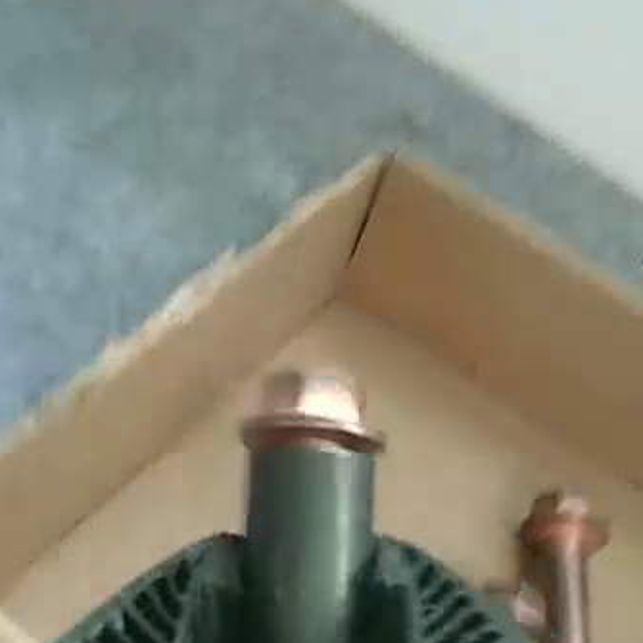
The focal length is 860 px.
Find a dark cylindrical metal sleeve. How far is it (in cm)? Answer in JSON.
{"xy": [311, 486], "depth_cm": 11.2}
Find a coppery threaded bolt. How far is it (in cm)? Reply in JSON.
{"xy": [559, 530], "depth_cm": 20.2}
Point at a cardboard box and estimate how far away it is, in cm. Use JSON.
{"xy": [521, 373], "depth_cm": 23.0}
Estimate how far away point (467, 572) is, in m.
0.21
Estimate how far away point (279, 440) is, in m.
0.11
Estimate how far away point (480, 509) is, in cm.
21.8
